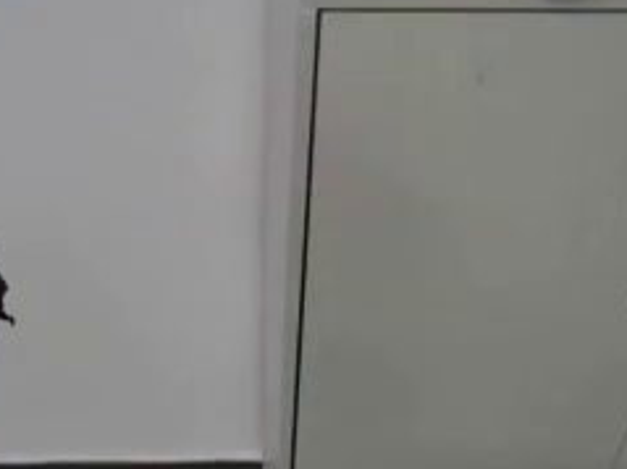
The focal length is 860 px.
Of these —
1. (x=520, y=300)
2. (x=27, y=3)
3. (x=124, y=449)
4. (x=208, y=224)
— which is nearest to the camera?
(x=520, y=300)

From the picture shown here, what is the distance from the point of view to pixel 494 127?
439 mm

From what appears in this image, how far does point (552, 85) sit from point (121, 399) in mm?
616

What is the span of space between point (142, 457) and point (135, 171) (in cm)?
37.4

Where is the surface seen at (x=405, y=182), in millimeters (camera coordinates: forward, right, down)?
(451, 46, -27)

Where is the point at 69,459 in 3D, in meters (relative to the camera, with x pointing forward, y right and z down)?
(0.942, -0.277, 0.255)

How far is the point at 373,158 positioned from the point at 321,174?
27 mm

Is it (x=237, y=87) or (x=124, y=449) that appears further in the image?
(x=124, y=449)

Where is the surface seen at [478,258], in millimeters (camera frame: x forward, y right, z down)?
(488, 91, 14)

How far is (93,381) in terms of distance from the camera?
876 mm

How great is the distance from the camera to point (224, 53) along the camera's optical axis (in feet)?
2.25

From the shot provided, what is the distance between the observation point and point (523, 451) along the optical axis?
601 millimetres

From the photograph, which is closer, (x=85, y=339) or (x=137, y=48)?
(x=137, y=48)

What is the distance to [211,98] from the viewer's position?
2.318ft

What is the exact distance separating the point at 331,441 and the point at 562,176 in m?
0.23

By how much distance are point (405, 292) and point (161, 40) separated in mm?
309

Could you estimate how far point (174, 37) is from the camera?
2.222ft

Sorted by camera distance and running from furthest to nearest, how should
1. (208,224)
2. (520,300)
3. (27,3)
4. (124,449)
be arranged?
(124,449) > (208,224) > (27,3) > (520,300)

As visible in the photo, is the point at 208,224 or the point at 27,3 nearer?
the point at 27,3

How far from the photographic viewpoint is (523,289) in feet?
1.66

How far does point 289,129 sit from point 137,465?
0.63 m

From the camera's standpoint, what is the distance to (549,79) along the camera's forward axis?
1.403ft

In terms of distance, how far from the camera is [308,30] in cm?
39.5
